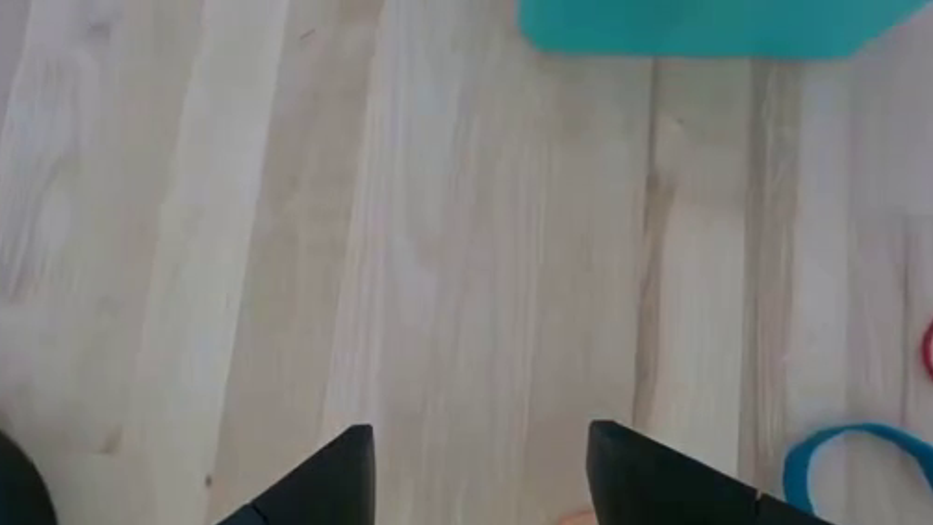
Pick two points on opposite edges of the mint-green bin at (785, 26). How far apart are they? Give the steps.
Physical size: about 16.1 cm
Edge pixels: (522, 27), (889, 27)
Size in the image = 889 - 522 = 367 px
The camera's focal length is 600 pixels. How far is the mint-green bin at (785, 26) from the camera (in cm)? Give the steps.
Distance = focal length * physical size / size in the image = 600 * 16.1 / 367 = 26.3 cm
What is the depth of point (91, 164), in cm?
30.0
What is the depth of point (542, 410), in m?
0.270
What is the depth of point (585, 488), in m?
0.264
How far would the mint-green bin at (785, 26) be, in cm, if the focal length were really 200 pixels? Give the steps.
Distance = focal length * physical size / size in the image = 200 * 16.1 / 367 = 8.8 cm
